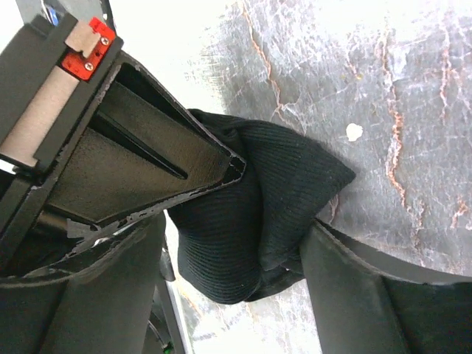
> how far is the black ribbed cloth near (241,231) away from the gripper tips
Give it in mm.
Approximately 10 mm.
